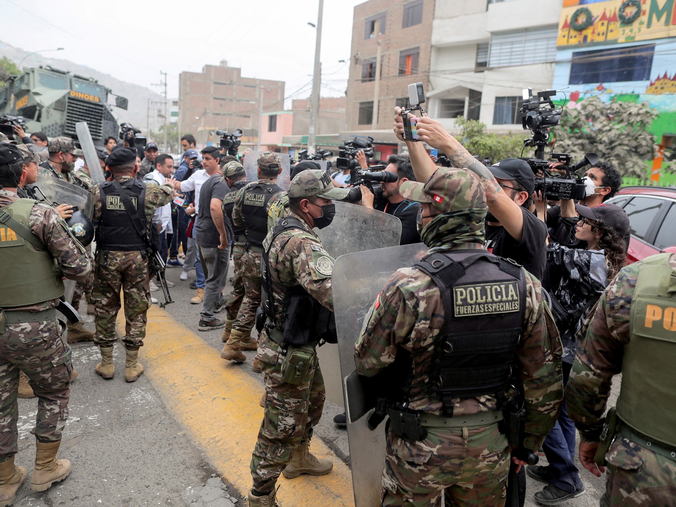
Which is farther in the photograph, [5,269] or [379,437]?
[5,269]

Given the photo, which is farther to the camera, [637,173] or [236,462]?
[637,173]

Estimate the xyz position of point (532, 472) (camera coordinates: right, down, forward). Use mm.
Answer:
(1290, 1452, 3144)

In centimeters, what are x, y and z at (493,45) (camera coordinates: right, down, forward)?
(791, -1057, 2410)

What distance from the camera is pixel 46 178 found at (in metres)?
4.12

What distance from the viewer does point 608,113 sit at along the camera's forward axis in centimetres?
1484

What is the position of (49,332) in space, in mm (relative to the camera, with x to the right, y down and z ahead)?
(-1739, 479, 2822)

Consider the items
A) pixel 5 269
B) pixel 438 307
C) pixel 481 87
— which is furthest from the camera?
pixel 481 87

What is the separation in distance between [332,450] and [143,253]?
8.10 ft

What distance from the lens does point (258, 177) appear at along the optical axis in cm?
485

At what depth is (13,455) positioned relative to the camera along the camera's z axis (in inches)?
108

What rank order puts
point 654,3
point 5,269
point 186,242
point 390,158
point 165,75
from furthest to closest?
point 165,75, point 654,3, point 186,242, point 390,158, point 5,269

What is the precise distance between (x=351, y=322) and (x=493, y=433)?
0.75m

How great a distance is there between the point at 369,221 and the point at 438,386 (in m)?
1.27

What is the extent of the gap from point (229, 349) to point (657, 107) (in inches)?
818

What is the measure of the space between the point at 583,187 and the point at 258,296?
2.95 metres

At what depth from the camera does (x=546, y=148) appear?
16.7 metres

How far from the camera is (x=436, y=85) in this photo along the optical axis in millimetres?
27105

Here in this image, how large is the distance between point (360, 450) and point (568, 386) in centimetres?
93

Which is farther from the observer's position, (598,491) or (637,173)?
(637,173)

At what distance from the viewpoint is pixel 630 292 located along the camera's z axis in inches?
65.5

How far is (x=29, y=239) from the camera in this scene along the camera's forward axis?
8.97 ft

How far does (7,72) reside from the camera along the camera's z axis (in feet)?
104
